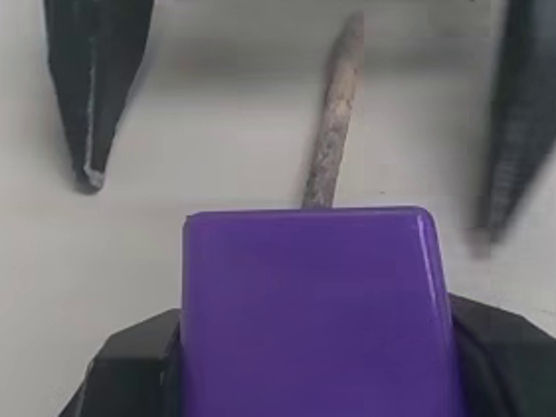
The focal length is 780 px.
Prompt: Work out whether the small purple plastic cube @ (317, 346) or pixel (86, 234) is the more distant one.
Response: pixel (86, 234)

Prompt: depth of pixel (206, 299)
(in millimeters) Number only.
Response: 82

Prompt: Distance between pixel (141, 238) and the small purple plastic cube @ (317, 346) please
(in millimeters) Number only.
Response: 49

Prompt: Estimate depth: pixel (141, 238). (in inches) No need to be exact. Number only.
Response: 5

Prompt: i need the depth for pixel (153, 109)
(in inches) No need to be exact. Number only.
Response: 5

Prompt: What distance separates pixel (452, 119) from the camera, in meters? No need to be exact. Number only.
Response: 0.14

